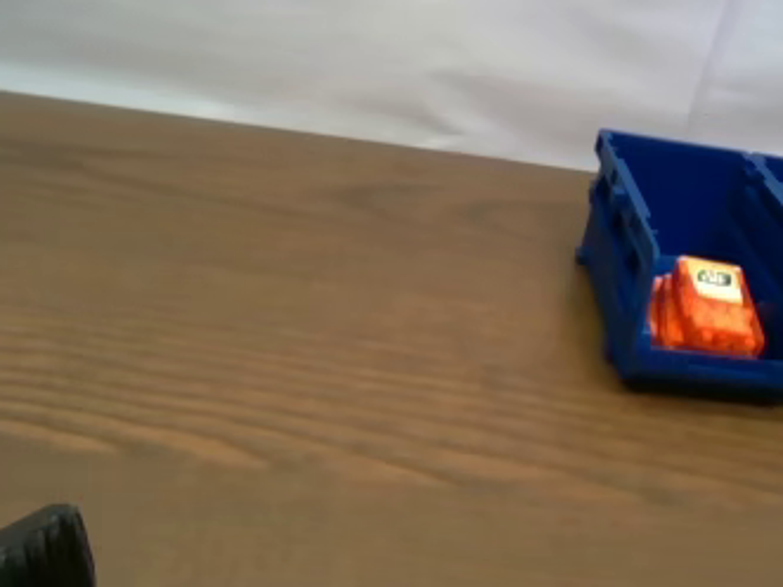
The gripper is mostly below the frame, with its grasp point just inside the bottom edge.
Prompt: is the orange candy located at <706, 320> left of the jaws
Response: no

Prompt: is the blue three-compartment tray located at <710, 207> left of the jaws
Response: no

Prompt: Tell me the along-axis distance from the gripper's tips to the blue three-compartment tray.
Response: 40.1 cm

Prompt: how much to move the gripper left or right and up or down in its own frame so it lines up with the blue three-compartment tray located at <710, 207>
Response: 14.5 cm to the right, 10.7 cm down

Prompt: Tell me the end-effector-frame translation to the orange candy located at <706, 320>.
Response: 11.3 cm to the right, 11.7 cm down, 27.0 cm forward

